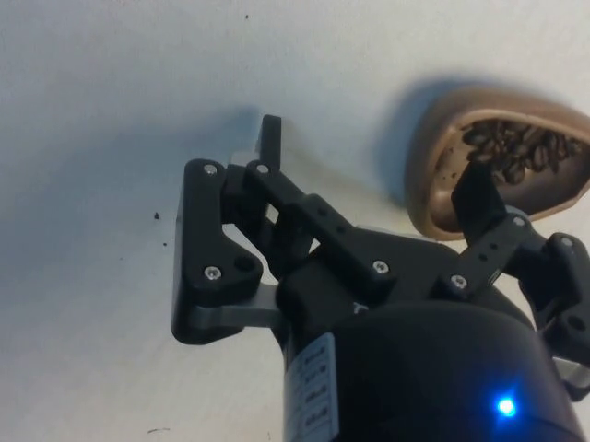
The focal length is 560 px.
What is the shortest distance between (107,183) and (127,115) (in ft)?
0.125

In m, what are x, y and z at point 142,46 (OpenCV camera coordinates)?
(-0.062, -0.074, 0.226)

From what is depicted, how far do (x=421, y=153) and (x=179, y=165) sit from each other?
11.1 cm

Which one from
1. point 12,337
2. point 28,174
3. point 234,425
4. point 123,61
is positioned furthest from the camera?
point 234,425

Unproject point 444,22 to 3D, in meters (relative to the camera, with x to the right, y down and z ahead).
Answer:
(0.060, -0.086, 0.232)

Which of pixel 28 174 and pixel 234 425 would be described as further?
pixel 234 425

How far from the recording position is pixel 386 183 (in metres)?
0.279

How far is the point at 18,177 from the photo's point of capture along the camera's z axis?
25.8 centimetres

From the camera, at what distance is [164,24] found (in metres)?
0.221

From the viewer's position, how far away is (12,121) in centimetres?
24.0

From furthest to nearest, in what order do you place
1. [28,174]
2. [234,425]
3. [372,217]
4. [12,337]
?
[234,425]
[12,337]
[372,217]
[28,174]

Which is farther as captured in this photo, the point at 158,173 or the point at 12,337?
the point at 12,337

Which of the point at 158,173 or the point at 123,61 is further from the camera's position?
the point at 158,173

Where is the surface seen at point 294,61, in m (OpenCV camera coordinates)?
(-0.001, -0.071, 0.235)

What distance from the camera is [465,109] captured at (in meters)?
0.230

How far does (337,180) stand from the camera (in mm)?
276

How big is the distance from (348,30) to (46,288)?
8.04 inches

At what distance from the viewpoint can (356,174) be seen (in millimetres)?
274

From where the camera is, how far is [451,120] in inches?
9.12

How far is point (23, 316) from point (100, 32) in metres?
0.172

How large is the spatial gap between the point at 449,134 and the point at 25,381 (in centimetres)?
28.9

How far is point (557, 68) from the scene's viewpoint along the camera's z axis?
0.819 feet

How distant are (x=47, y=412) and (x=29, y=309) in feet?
0.320
